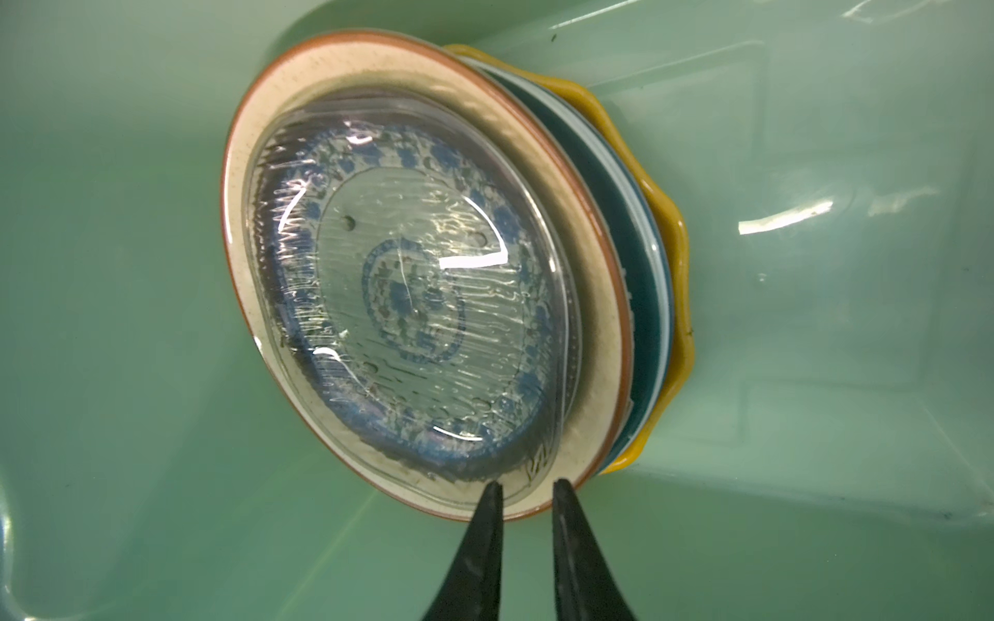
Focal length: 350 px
To line the hand up with the blue-and-white patterned plate @ 500,216, how far left or right, and how far up or down in centimetres? Return JSON. Positive means right and down. -> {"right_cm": -0.5, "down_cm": -6.4}
To line the hand up with the cream plate @ 377,64, how far left or right, and how far up or down in centimetres? Return JSON. Positive means right and down. -> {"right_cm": -3.9, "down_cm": -10.0}
What's the approach-axis offset to the blue-and-white patterned plate @ 500,216 from the fingertips in centimetres? Return JSON. -> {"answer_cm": 3.7}
Please estimate how far the cream plate @ 377,64 lies ahead of the gripper tips along its pointing axis. [centimetres] Return JSON. -> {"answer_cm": 4.7}
